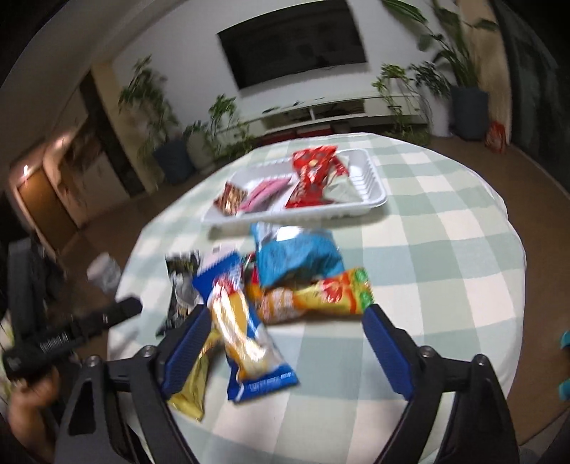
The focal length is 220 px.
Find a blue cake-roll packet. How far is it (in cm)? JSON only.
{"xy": [288, 252], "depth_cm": 20.0}
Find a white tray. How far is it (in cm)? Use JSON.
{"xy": [365, 177], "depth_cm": 33.4}
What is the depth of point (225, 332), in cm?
16.4
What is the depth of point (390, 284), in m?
0.19
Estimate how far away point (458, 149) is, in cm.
129.5
